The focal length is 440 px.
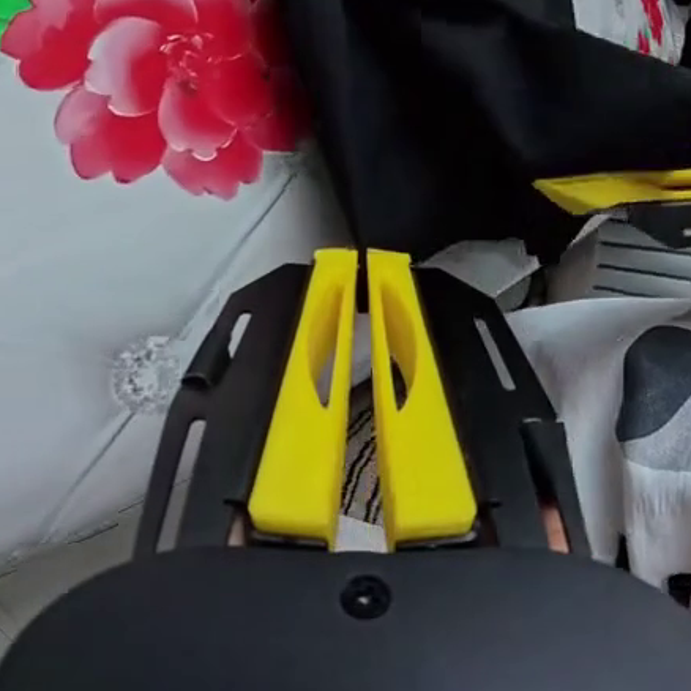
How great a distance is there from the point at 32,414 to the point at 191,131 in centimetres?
11.1

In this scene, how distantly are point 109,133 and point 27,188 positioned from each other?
3.2 centimetres

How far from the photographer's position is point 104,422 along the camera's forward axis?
0.14m

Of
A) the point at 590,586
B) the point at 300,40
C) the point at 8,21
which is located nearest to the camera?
the point at 590,586

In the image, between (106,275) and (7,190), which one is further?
(106,275)

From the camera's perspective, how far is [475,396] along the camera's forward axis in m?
0.08

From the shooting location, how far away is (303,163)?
0.559 feet

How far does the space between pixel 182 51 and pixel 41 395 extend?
5.02 inches

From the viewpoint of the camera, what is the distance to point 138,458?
158mm

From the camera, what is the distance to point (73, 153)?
118 mm

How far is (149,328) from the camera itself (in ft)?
0.48

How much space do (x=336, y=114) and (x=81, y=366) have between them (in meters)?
0.13

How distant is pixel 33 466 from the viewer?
13.1 centimetres

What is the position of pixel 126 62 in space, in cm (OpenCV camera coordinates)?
(-7.6, -9.1, 11.9)

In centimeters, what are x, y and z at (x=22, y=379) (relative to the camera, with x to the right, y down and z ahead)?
(-10.4, 1.5, 12.4)

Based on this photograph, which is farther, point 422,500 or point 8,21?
point 8,21

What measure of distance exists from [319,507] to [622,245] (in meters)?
1.59

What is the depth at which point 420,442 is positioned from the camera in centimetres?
7.7

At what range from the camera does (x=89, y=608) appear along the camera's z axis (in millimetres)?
50

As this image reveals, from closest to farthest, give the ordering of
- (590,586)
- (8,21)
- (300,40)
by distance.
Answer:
1. (590,586)
2. (8,21)
3. (300,40)

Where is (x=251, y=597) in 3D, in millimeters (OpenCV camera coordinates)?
(-12, 33, 53)

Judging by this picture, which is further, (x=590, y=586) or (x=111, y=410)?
(x=111, y=410)

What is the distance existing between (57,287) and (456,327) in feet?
0.40
